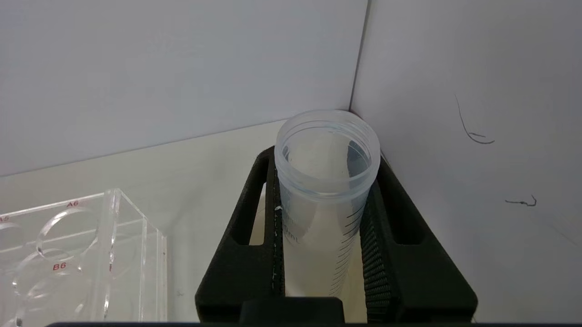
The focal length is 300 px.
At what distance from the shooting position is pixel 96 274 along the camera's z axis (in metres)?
0.15

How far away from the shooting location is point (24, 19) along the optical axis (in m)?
0.18

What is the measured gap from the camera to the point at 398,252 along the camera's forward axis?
7.6 cm

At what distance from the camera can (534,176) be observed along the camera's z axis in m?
0.13

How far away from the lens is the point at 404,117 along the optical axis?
0.22m

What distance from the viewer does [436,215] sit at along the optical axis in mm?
212

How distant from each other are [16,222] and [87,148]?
12.3 centimetres

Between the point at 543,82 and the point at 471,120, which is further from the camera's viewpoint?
the point at 471,120

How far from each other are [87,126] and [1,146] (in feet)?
0.23

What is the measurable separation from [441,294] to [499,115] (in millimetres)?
112

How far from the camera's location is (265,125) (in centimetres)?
30.1

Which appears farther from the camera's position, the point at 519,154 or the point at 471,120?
the point at 471,120

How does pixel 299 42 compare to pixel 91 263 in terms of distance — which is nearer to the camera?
pixel 91 263

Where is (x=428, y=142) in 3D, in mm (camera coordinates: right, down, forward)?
(92, -17, 201)

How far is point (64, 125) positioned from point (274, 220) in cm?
24.4

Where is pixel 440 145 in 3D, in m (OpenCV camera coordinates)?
(0.094, -0.014, 0.188)

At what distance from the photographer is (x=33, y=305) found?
148 mm

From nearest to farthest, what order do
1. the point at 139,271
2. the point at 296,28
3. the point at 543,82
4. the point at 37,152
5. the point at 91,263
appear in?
the point at 543,82 < the point at 91,263 < the point at 139,271 < the point at 296,28 < the point at 37,152

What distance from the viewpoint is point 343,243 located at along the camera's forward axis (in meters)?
0.11

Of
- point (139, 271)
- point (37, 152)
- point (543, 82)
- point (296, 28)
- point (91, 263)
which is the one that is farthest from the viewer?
point (37, 152)

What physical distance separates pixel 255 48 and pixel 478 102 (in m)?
0.16

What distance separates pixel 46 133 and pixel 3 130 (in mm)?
26

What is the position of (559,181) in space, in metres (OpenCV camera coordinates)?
(0.108, 0.006, 0.119)
